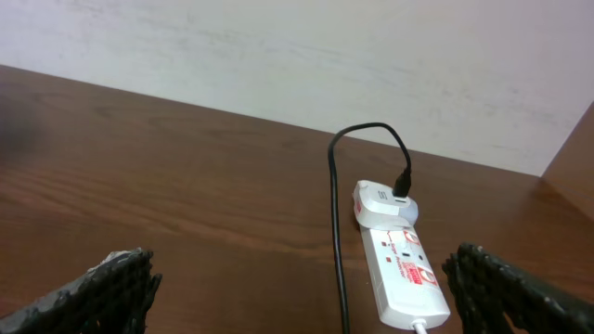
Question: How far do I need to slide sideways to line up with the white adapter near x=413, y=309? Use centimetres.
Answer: right by 10.4

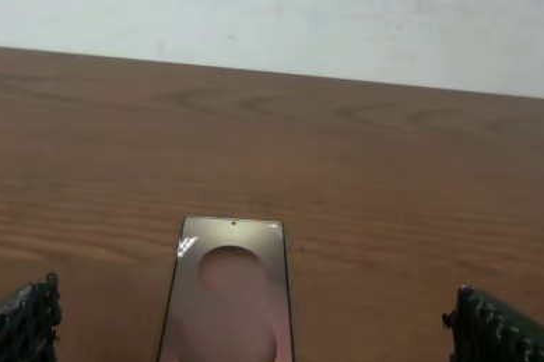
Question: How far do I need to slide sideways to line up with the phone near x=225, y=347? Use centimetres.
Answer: left by 2.2

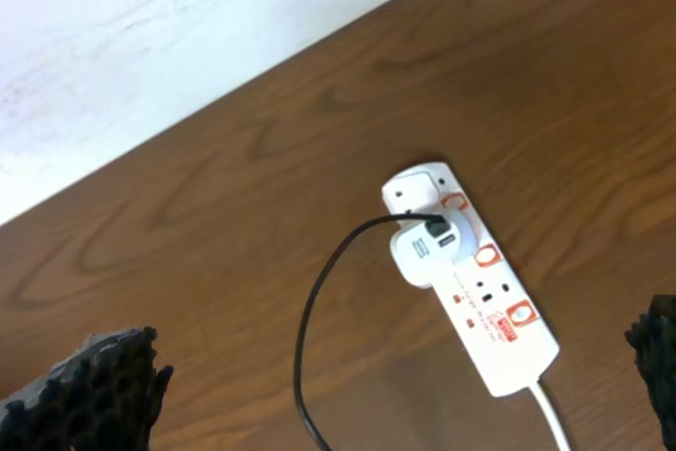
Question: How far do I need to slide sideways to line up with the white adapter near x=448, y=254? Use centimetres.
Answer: right by 5.4

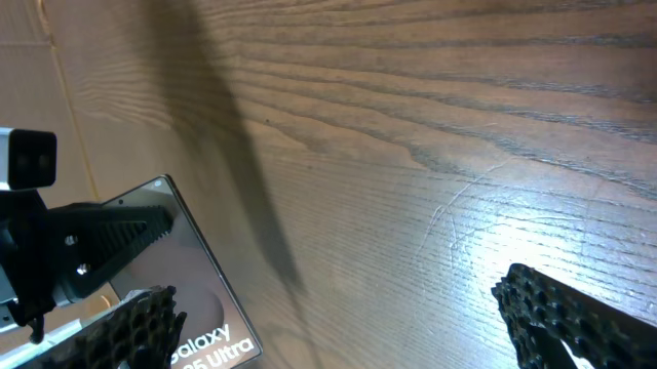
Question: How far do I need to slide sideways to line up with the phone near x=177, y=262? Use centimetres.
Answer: left by 11.4

